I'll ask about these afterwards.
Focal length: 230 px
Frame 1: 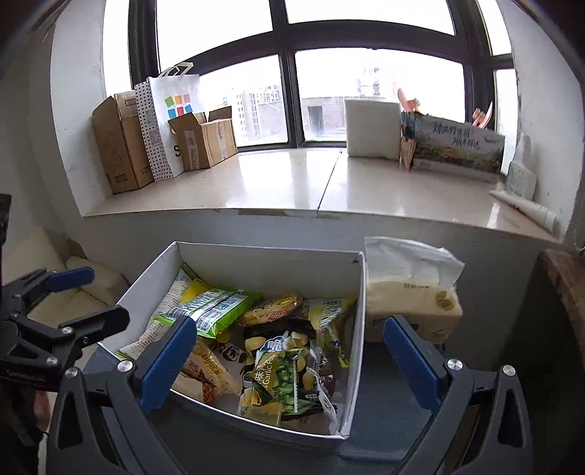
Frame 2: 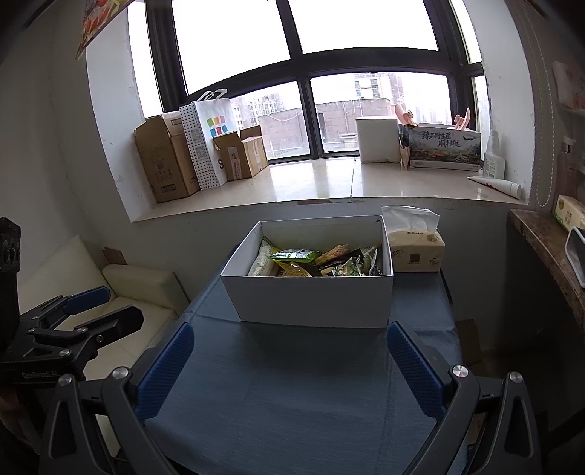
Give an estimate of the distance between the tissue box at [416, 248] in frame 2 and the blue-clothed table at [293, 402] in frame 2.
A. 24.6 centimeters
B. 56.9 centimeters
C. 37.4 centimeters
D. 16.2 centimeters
C. 37.4 centimeters
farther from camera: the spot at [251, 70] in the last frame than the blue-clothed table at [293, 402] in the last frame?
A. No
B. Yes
B. Yes
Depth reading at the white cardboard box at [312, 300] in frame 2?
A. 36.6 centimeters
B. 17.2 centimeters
A. 36.6 centimeters
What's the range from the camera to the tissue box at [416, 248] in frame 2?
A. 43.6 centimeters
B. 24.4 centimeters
A. 43.6 centimeters
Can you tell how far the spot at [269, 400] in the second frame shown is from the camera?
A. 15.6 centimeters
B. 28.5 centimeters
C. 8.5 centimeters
B. 28.5 centimeters
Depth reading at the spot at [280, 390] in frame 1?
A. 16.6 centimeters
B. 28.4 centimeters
A. 16.6 centimeters
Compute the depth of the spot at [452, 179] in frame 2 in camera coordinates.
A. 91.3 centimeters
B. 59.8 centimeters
B. 59.8 centimeters
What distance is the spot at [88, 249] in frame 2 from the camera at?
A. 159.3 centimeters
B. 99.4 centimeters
B. 99.4 centimeters
